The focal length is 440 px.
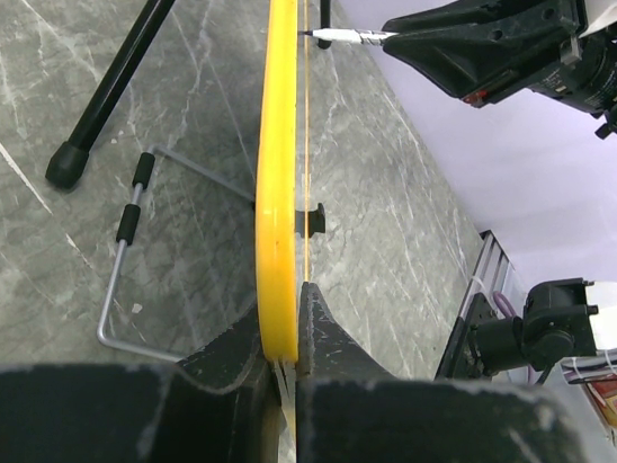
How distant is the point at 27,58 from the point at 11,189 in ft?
0.326

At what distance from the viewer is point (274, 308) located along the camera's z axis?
0.074 m

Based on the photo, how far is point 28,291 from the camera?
0.238m

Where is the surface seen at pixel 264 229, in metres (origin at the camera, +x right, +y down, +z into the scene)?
(-0.007, 0.000, 0.071)

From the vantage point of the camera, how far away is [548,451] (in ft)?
0.101

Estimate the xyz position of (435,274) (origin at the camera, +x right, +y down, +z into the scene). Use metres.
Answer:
(0.169, 0.057, 0.585)

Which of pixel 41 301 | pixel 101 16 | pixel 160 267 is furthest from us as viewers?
pixel 101 16

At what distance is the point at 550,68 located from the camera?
0.311m

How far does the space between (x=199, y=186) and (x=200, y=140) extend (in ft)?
0.152

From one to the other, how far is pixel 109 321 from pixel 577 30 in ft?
1.156

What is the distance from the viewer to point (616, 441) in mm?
857

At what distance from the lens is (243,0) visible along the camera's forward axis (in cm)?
50.9

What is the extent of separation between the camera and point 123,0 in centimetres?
37.3

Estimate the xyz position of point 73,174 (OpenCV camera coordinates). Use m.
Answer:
(-0.141, -0.034, 0.264)

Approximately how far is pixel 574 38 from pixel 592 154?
18.36 inches

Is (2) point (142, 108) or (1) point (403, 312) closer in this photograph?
(2) point (142, 108)

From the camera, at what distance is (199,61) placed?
41.3cm

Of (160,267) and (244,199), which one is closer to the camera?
(160,267)

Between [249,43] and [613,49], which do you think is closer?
[613,49]

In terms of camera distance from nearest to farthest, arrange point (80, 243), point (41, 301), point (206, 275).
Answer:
point (41, 301), point (80, 243), point (206, 275)

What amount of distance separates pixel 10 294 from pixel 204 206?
14.9 cm

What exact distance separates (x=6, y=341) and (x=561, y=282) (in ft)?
1.757

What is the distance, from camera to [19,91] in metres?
0.278
